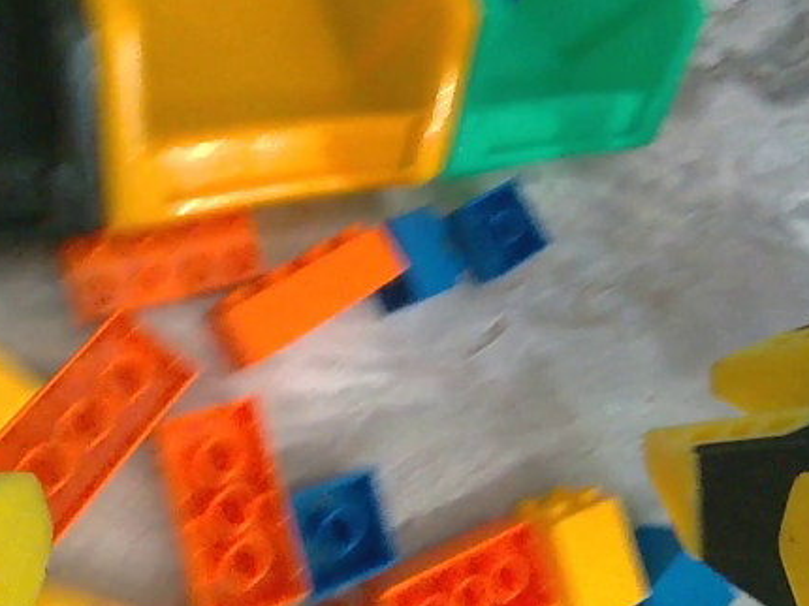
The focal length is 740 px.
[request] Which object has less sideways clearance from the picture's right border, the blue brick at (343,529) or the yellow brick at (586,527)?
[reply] the yellow brick
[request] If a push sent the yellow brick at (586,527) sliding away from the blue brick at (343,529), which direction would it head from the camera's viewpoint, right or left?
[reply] right
